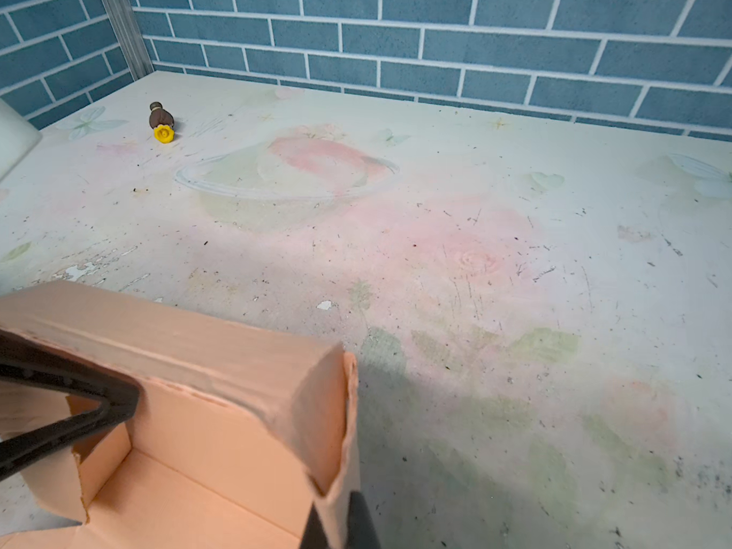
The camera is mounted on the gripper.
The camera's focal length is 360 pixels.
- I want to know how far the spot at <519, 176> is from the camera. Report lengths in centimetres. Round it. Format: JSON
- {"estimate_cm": 44}
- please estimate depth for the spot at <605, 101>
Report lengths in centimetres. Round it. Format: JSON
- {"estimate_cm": 51}
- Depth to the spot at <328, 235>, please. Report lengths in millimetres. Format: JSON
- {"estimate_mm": 362}
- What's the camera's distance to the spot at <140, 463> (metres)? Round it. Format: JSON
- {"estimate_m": 0.19}
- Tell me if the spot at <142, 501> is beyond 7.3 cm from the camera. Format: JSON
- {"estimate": true}
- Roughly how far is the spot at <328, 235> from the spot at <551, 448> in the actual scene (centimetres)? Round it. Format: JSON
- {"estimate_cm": 24}
